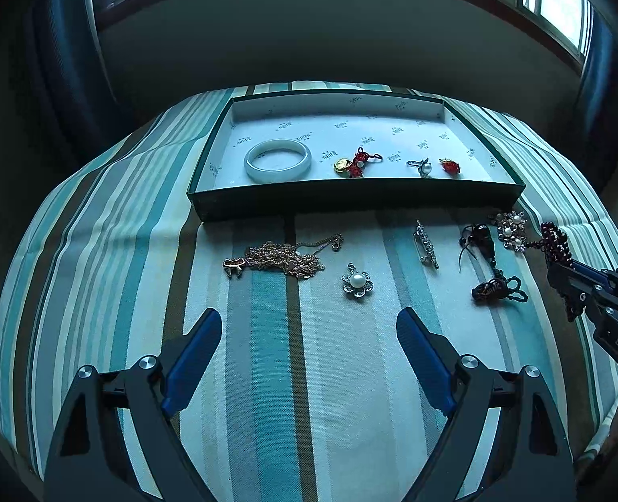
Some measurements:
Along the camera's viewing axis, the striped cloth located at 269,388 is one hundred twenty-nine millimetres out.
The camera sees the pearl brooch located at 511,229 at a depth of one hundred eighty millimetres.
The range from the camera to the shallow dark box located at 349,198 is one hundred ninety-one millimetres.
The camera sees the pearl flower pendant located at 357,283 at a depth of one hundred sixty-one millimetres.
The segment joining pixel 135,293 and the red knot charm located at 357,164 has a length of two hundred twenty-seven millimetres.
Relative to the camera, the crystal brooch located at 426,244 sits at a depth of one hundred seventy-five millimetres.
Relative to the camera, the red knot charm located at 357,164 sits at a depth of two hundred eighteen millimetres.
